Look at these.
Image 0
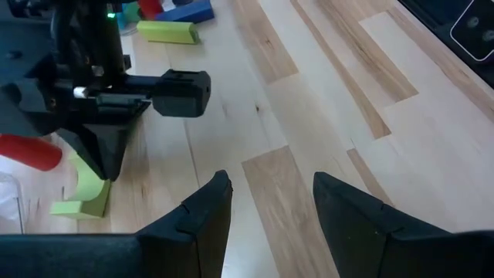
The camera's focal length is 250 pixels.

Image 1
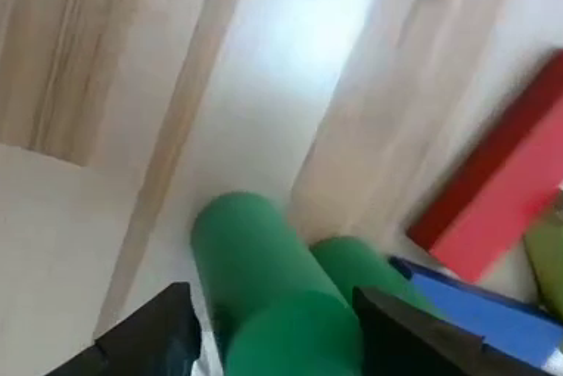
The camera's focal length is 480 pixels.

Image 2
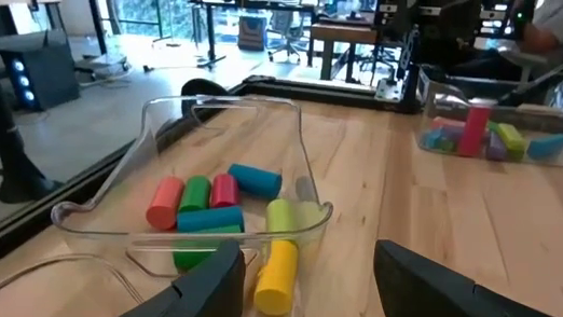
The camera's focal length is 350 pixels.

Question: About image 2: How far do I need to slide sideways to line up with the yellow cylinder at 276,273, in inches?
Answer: Left: 0.4 inches

